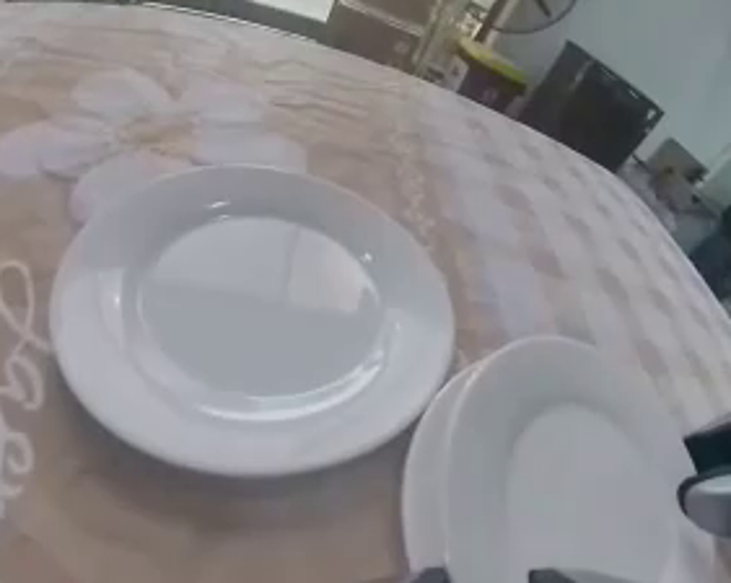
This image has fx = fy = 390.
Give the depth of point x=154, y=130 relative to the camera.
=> Roughly 220 millimeters.
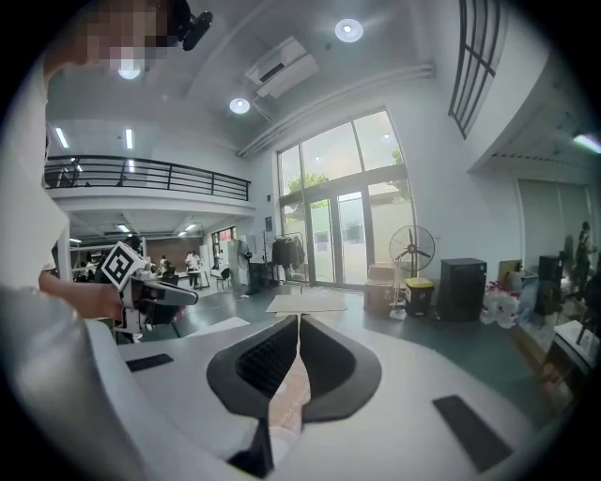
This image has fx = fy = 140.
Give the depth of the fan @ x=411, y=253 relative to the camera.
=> Roughly 2050 millimeters.
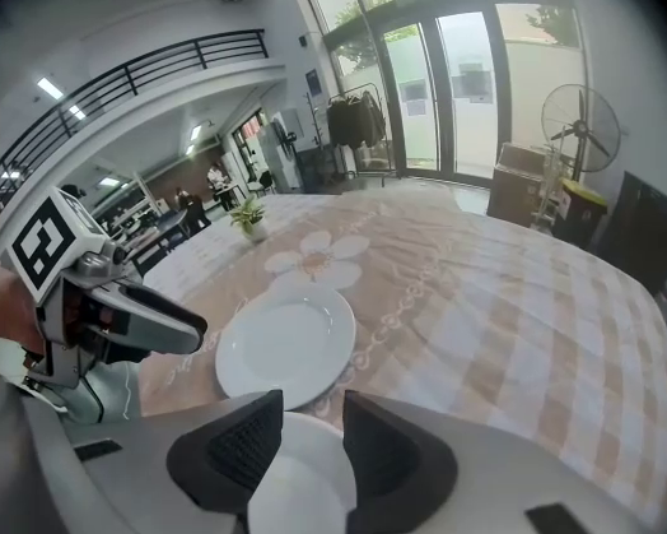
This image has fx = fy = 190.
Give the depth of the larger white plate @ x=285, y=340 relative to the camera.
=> Roughly 181 millimeters.
